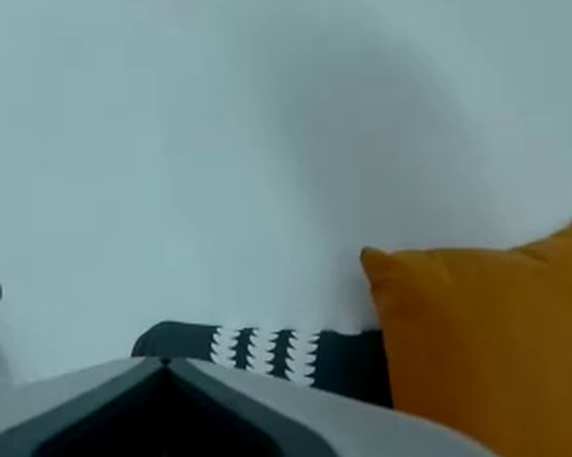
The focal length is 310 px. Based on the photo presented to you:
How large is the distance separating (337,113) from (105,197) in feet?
1.432

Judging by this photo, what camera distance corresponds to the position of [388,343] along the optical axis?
0.368m

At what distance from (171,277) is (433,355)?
427 millimetres

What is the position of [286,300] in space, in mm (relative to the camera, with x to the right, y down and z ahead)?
(3, 118, 526)

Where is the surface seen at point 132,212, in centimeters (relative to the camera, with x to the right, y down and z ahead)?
(-27.8, -2.8, 52.2)

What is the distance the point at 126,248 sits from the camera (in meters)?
0.545

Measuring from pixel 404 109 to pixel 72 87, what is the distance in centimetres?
58.1

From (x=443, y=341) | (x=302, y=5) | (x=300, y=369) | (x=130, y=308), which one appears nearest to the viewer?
(x=443, y=341)

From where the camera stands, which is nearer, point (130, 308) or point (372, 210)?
point (372, 210)

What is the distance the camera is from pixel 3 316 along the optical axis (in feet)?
2.266

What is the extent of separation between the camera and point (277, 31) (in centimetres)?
42.0

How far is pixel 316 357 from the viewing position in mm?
492

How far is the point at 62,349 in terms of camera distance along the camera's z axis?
2.168 feet

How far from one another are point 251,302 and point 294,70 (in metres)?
0.375

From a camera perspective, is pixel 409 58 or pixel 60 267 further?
pixel 60 267

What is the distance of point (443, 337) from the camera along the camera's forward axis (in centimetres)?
33.5

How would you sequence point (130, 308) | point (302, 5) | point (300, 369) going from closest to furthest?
point (302, 5) < point (300, 369) < point (130, 308)

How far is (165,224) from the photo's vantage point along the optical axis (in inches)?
20.52

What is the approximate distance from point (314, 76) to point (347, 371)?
17.06 inches

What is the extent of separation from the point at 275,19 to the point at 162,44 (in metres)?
0.189

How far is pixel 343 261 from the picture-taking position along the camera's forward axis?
49.8 cm

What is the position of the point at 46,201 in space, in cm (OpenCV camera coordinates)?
(-52.1, -5.5, 54.6)
